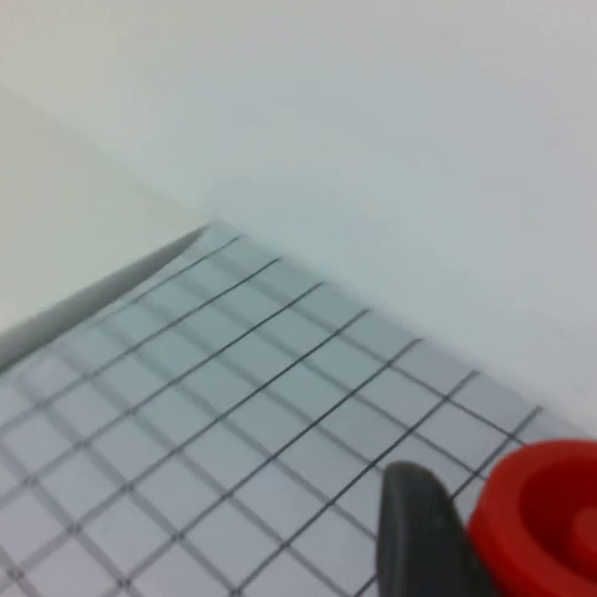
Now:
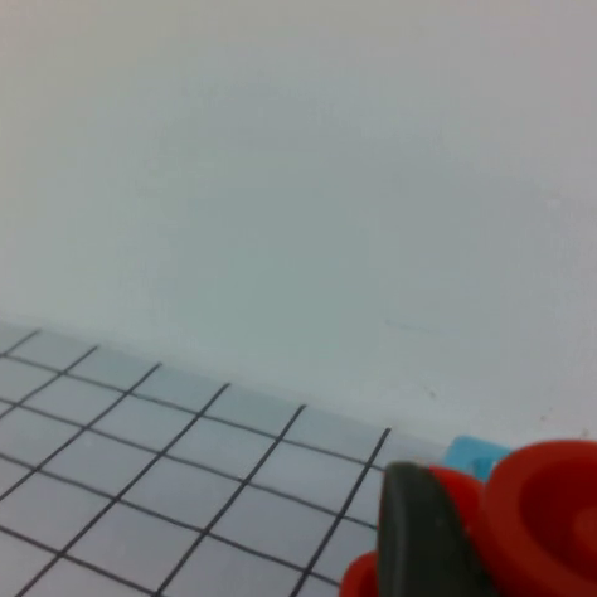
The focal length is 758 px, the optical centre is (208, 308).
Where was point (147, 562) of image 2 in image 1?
[327, 477]
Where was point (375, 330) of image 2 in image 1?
[542, 335]
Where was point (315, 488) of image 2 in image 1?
[463, 447]
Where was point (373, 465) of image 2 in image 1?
[515, 437]
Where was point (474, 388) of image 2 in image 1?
out of view
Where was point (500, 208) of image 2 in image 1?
out of view
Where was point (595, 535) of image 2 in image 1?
on the gripper
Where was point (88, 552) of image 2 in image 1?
[290, 461]
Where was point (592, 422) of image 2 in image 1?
out of view
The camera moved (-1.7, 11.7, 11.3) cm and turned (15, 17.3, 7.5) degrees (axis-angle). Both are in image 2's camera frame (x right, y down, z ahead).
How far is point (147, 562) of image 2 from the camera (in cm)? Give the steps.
In image 1: (327, 477)
Lens distortion: small
With the camera's turn undone = (327, 477) rotated by (-15, -17.3, -7.5) degrees = (133, 699)
Parallax in y = 699 - 562 = 137 px
Pixels from centre = 699 - 308 = 391 px
Depth = (focal length · move down - pixels from centre · move ahead) / parallax = (758 · 11.7 - 391 · 11.3) / 137 = (8868.6 - 4418.3) / 137 = 4450.3 / 137 = 32.5 cm
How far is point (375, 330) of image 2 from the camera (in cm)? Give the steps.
In image 1: (542, 335)
Lens distortion: small
With the camera's turn undone = (542, 335) rotated by (-15, -17.3, -7.5) degrees = (314, 502)
Parallax in y = 502 - 330 = 172 px
Pixels from centre = 502 - 308 = 194 px
Depth = (focal length · move down - pixels from centre · move ahead) / parallax = (758 · 11.7 - 194 · 11.3) / 172 = (8868.6 - 2192.2) / 172 = 6676.4 / 172 = 38.8 cm
